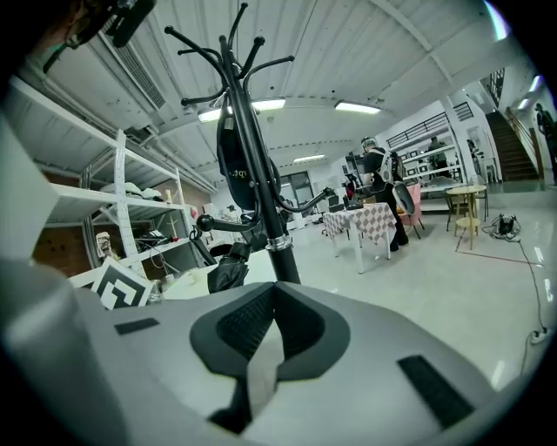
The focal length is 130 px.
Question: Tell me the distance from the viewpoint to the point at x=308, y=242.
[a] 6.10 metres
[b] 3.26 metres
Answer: [b]

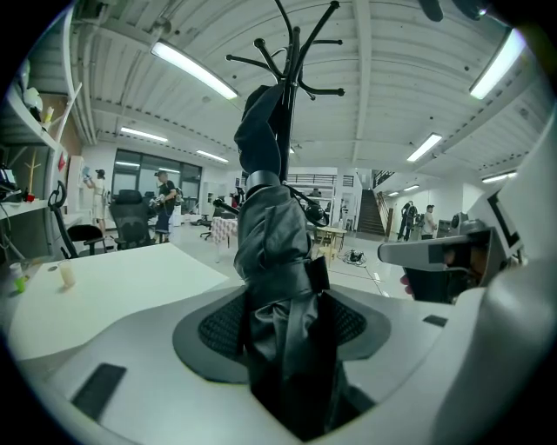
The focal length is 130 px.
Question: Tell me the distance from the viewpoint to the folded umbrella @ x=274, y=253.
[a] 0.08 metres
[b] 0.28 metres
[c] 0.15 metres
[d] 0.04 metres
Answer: [a]

